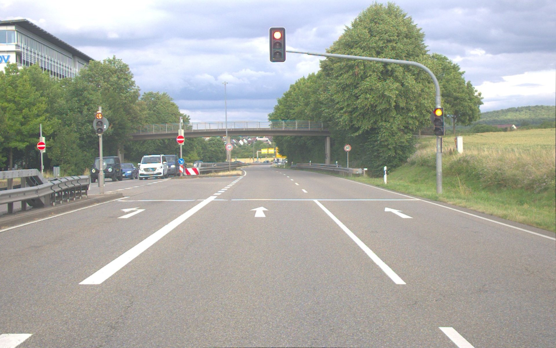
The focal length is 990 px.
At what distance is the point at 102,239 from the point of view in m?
17.9

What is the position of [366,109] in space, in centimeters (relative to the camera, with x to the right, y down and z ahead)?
(697, -468, 7661)

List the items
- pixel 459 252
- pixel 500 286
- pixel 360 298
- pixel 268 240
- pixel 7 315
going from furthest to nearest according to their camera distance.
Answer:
pixel 268 240, pixel 459 252, pixel 500 286, pixel 360 298, pixel 7 315

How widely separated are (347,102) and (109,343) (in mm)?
69271

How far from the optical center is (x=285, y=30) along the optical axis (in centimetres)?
3868

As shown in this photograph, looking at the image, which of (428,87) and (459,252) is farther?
(428,87)

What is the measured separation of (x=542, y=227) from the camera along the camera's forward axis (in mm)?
21164

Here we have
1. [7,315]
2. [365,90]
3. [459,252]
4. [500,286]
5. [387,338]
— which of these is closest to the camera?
[387,338]

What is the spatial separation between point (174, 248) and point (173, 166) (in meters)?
61.5

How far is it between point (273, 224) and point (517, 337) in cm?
1345

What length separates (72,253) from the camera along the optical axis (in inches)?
603

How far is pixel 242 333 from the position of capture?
8.52m

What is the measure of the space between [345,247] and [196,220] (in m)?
7.21

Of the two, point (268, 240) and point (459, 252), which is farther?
point (268, 240)

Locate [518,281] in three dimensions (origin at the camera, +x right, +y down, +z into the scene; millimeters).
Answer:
(2976, 1354, 12163)

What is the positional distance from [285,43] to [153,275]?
88.7 feet

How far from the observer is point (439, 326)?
884cm

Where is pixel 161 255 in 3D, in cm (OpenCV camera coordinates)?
(-174, 127, 1499)

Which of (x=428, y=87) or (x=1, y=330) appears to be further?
(x=428, y=87)

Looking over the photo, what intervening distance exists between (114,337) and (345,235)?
10829 millimetres

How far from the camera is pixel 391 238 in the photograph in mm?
18142

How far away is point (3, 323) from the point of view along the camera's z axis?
8982 millimetres

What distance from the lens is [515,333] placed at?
861 centimetres
